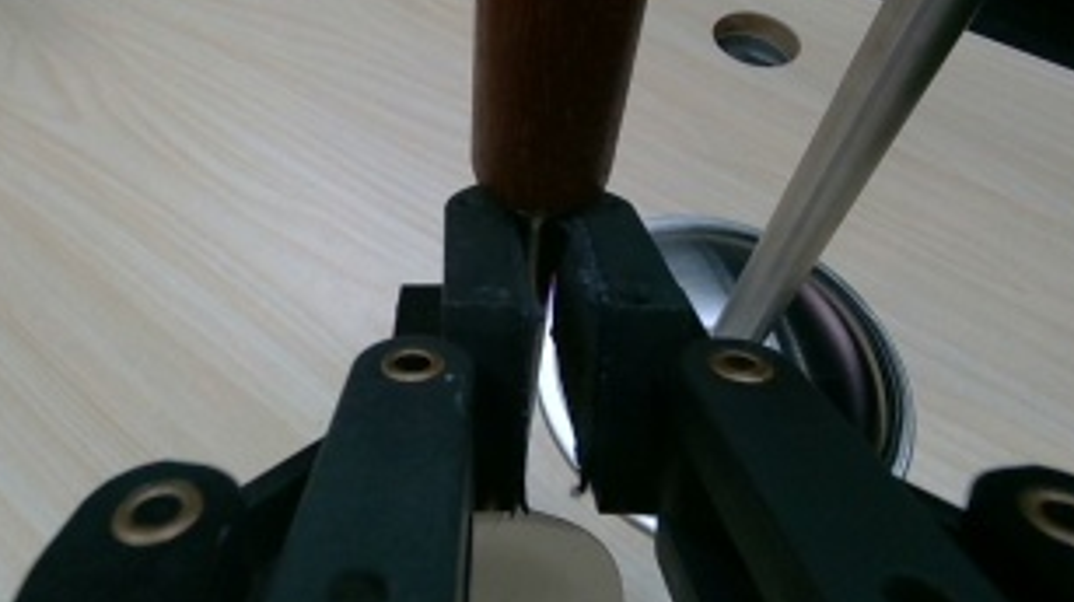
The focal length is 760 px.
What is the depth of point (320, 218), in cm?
35.0
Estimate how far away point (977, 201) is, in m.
0.363
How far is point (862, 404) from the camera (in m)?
0.290
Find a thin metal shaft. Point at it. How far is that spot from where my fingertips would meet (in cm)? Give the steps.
Where the fingertips would meet: pixel (527, 257), depth: about 11.2 cm
Thin metal shaft: pixel (841, 155), depth: about 19.7 cm
Ahead = object depth - fingertip depth = 19.7 - 11.2 = 8.5 cm
Right of the fingertips: about 8.9 cm
Down from the fingertips: about -2.0 cm
Total distance = sqrt(ahead^2 + right^2 + down^2) = sqrt(8.5^2 + 8.9^2 + (-2.0)^2) = 12.5 cm
